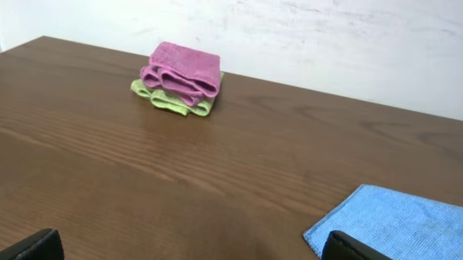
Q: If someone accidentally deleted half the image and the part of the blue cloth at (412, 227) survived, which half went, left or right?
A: left
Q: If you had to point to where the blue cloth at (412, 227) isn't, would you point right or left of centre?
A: left
